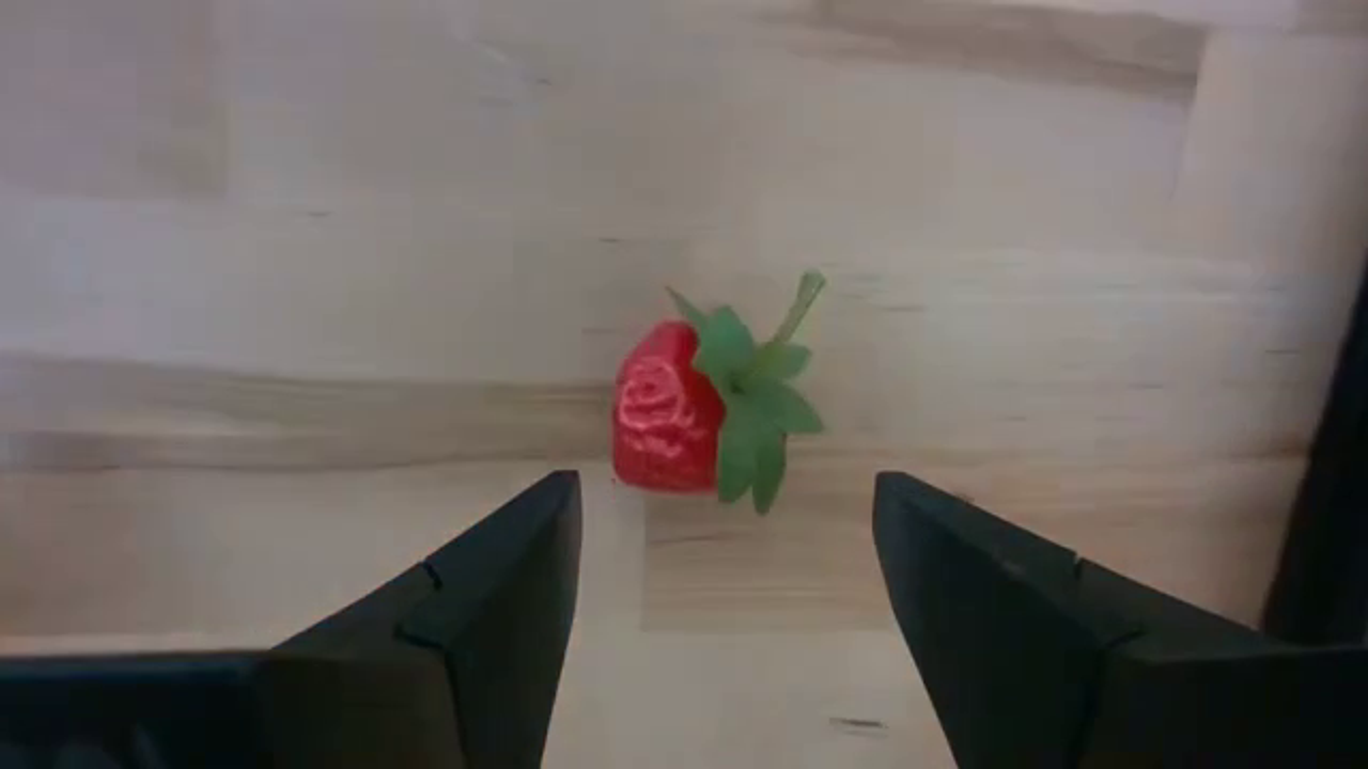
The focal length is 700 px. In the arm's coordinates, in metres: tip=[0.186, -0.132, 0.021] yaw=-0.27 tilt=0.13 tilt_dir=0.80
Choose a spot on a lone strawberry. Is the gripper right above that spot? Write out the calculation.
Lone strawberry: at (695, 411)
Where the gripper would land: (727, 448)
Offset right in the image ~ -0.006 m
Offset up in the image ~ 0.008 m
Image right, in the arm's axes = (cos(yaw), sin(yaw)) = (cos(-0.27), sin(-0.27)) = (0.964, -0.267)
Image up, in the arm's axes = (-sin(yaw), cos(yaw)) = (0.267, 0.964)
Move = offset right * image right + offset up * image up = -0.006 * (0.964, -0.267) + 0.008 * (0.267, 0.964) = (-0.004, 0.009) m
New position = tip + move = (0.186, -0.132) + (-0.004, 0.009) = (0.182, -0.123) m
Distance to move = sqrt((-0.004)**2 + 0.009**2) = 0.010 m
Lined up (within 0.02 m)? 0.010 < 0.02, so yes
